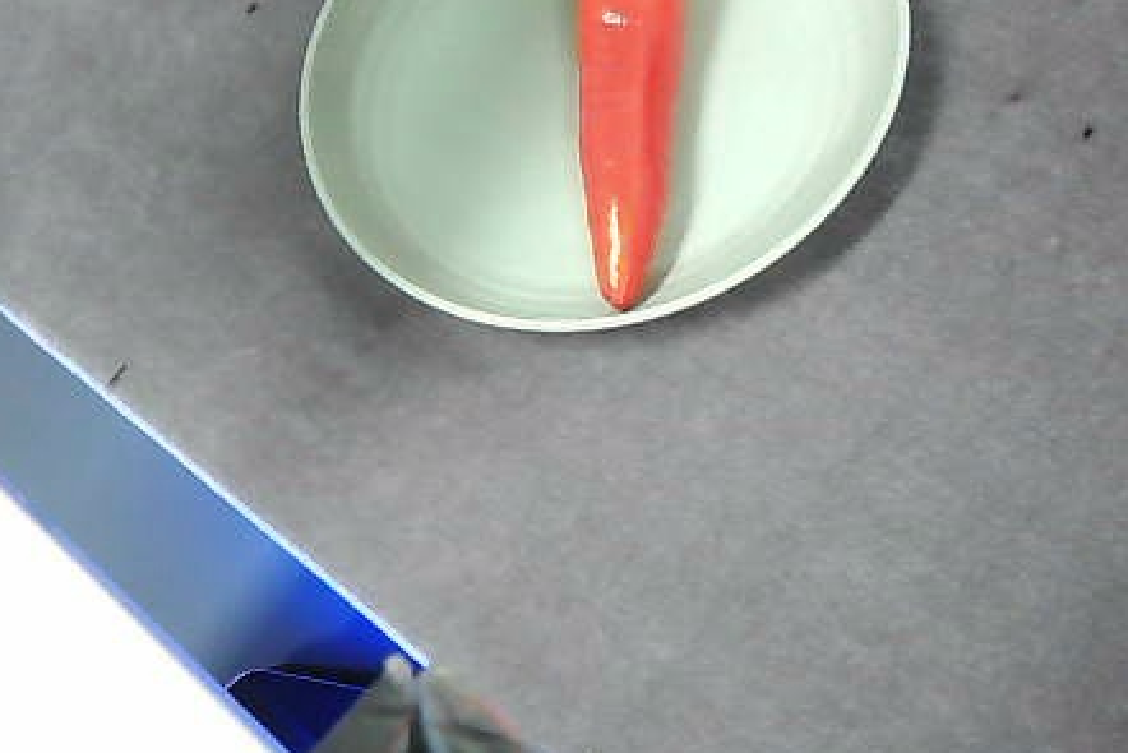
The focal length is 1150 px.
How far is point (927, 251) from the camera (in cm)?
35.5
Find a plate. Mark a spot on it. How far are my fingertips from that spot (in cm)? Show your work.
Where the fingertips would meet: at (417, 698), depth ≈ 13.4 cm
Plate: at (440, 85), depth ≈ 42.0 cm
Forward = object depth − fingertip depth = 42.0 − 13.4 = 28.6 cm
Right of the fingertips ≈ 0.8 cm
Down from the fingertips ≈ -16.8 cm
Total distance = √(forward² + right² + down²) = √(28.6² + 0.8² + (-16.8)²) = 33.2 cm
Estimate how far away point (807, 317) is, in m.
0.359
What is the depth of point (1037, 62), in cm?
36.3
